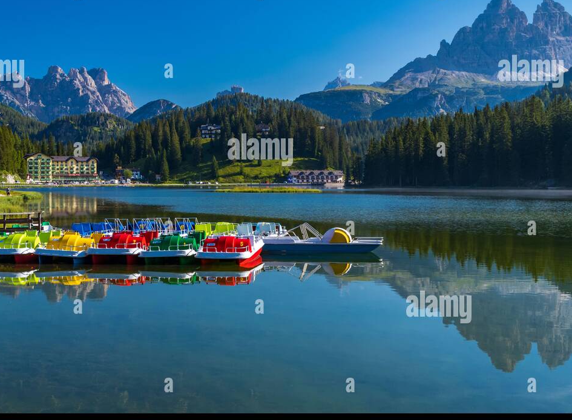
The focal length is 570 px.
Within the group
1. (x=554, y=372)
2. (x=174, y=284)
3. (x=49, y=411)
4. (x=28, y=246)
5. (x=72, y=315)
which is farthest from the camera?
(x=28, y=246)

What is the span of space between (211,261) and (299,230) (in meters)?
26.3

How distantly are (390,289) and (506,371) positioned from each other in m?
14.0

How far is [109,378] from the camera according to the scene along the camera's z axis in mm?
18671

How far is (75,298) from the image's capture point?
103 feet

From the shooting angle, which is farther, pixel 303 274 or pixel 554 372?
pixel 303 274

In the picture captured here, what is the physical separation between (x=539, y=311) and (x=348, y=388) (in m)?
13.9

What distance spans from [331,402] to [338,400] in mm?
254

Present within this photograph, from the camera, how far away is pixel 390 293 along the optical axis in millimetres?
32675

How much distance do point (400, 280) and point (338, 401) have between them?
67.7 feet

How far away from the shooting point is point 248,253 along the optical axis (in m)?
42.9

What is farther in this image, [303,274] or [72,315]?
[303,274]

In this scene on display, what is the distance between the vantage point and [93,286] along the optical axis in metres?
35.1

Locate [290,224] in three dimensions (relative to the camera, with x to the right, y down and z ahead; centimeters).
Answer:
(52, 189, 7495)

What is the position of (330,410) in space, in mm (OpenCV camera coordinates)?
(1216, 5589, 16292)

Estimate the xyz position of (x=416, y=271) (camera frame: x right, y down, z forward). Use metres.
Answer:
(8.90, 4.21, 39.84)

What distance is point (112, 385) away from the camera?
59.2ft

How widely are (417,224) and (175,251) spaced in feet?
128

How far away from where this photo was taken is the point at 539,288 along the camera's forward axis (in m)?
33.2

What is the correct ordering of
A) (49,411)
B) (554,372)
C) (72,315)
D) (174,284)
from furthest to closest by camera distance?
1. (174,284)
2. (72,315)
3. (554,372)
4. (49,411)

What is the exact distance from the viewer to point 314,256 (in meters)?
48.7

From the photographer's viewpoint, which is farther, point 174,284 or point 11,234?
point 11,234

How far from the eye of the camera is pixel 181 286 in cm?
3531
